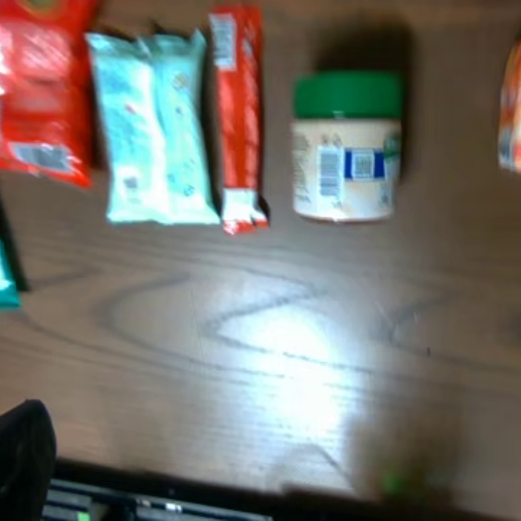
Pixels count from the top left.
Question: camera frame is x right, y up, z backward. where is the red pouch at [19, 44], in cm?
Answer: (-17.8, 14.8, -32.1)

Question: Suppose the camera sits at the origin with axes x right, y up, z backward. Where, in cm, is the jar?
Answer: (3.8, 8.5, -25.6)

